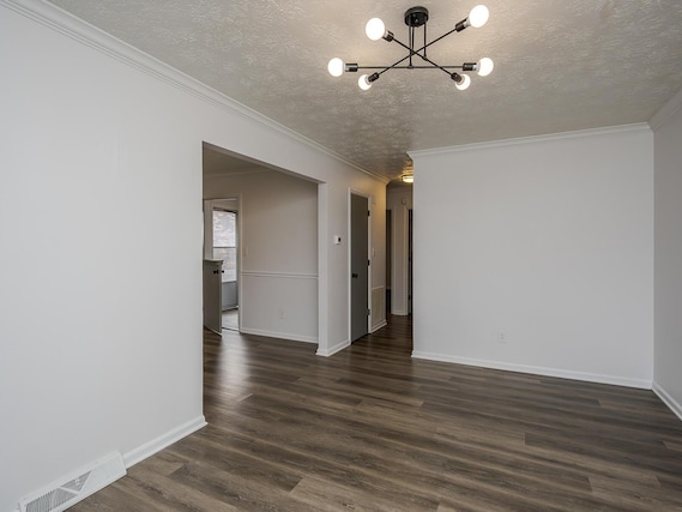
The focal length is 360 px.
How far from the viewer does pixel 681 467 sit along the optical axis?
7.07 ft

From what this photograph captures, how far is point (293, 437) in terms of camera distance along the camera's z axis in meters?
2.52

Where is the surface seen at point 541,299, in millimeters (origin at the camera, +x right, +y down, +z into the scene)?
(2116, 455, 3750)

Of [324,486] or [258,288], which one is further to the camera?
[258,288]

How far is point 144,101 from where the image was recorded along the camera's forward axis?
88.9 inches

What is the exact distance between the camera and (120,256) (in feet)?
6.99

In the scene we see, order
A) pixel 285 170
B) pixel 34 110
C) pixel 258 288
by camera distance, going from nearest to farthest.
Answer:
pixel 34 110 → pixel 285 170 → pixel 258 288

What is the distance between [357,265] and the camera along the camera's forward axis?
5.17m

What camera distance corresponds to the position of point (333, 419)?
2786 mm

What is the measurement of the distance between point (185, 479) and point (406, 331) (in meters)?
4.12

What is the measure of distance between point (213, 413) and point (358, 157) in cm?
330

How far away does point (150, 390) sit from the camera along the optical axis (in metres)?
2.31

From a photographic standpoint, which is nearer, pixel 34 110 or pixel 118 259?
pixel 34 110

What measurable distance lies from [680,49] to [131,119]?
3.29 m

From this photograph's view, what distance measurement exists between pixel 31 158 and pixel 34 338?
0.87 m

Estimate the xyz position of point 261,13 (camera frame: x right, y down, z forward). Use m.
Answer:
(-0.39, -1.21, 1.79)

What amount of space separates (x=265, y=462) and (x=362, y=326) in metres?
3.27

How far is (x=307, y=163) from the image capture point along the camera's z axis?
392cm

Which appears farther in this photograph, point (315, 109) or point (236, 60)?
point (315, 109)

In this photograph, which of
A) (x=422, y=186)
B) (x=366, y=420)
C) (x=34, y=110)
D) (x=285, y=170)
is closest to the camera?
(x=34, y=110)

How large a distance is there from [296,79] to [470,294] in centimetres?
292

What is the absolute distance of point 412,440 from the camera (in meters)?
2.46

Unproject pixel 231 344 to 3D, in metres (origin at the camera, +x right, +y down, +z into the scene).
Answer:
(-1.49, 1.21, 4.90)
